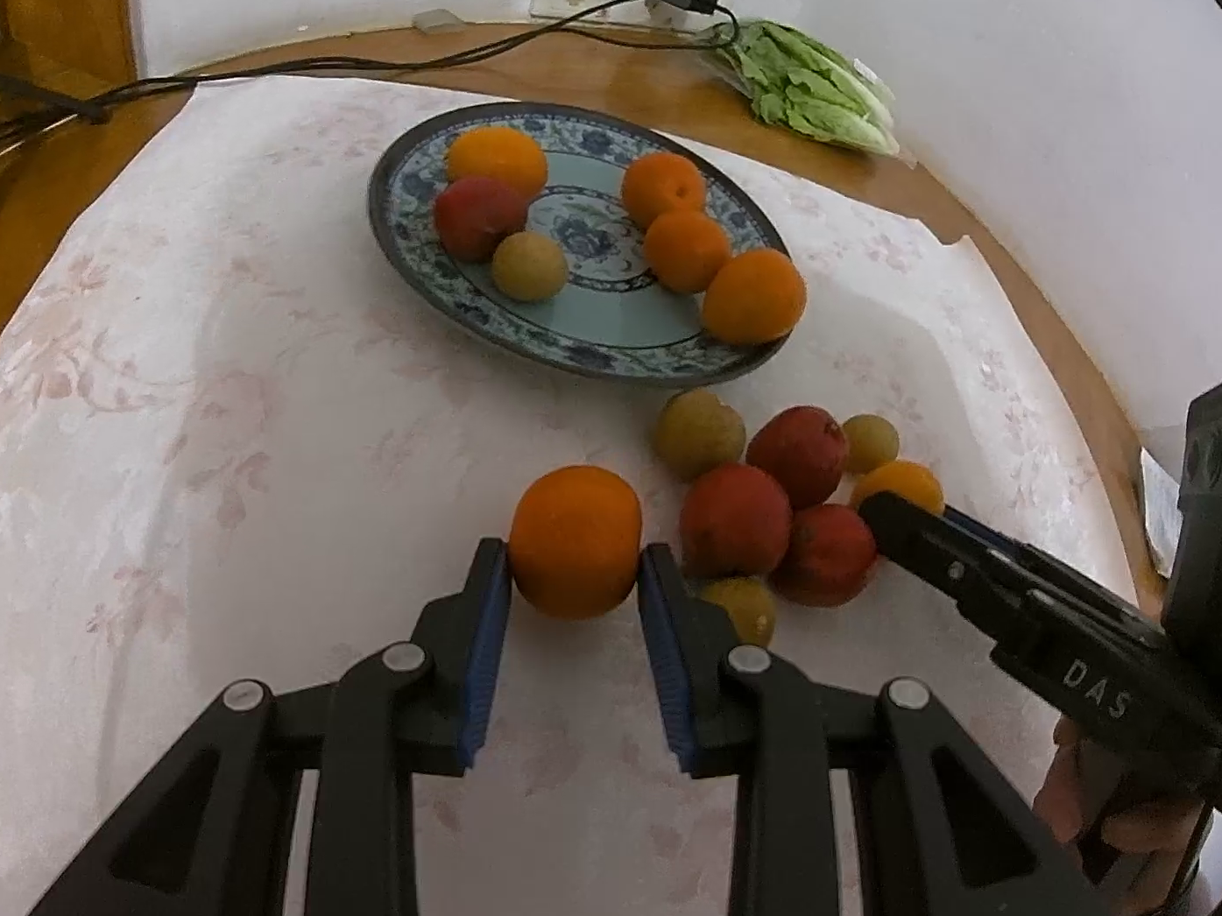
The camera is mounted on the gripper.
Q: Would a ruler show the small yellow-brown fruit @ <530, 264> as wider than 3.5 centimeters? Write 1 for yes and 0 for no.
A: 0
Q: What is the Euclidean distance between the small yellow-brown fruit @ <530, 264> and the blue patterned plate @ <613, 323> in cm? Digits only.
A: 3.8
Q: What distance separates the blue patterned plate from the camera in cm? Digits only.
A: 18.5
